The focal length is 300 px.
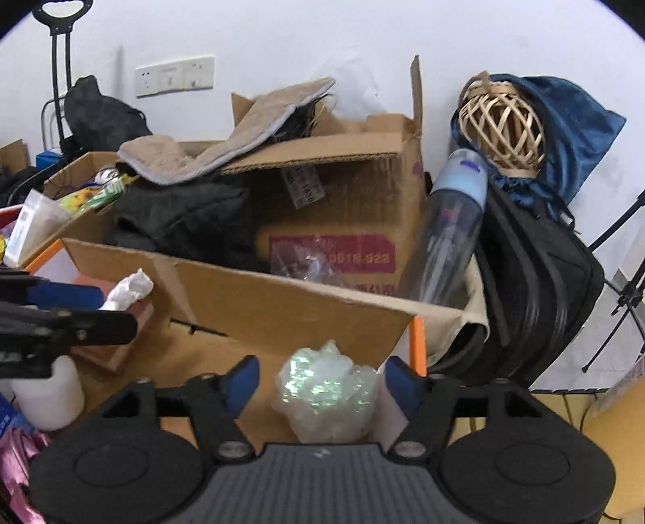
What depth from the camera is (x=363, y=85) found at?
1.594ft

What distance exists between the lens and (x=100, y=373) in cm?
18.9

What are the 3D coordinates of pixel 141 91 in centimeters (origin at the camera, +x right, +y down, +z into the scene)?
(-50.1, -54.8, 57.1)

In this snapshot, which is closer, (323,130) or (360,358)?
(360,358)

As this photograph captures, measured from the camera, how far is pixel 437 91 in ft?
1.694

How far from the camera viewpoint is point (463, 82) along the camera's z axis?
0.486 meters

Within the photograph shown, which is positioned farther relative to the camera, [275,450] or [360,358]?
[360,358]

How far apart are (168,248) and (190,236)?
2.7 cm

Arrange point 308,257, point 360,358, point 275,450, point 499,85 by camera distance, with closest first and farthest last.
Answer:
point 275,450
point 360,358
point 308,257
point 499,85

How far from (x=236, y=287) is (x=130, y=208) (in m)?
0.177

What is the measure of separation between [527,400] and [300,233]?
1.037ft

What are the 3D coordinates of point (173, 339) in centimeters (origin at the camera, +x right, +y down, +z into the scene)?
(-12.5, 4.0, 22.5)

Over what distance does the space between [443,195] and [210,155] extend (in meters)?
0.261

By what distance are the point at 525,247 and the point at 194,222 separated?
0.306m

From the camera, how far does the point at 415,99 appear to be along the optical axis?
333 mm

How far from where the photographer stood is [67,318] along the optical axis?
0.093m

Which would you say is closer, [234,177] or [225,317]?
[225,317]

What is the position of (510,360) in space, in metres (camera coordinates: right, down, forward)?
(0.155, 0.058, 0.210)

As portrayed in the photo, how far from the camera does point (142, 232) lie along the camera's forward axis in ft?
0.783

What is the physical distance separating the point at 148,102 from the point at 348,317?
0.831m

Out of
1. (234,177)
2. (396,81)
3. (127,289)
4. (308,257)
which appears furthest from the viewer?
(396,81)

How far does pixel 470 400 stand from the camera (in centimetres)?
7.7

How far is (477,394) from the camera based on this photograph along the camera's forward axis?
79 millimetres
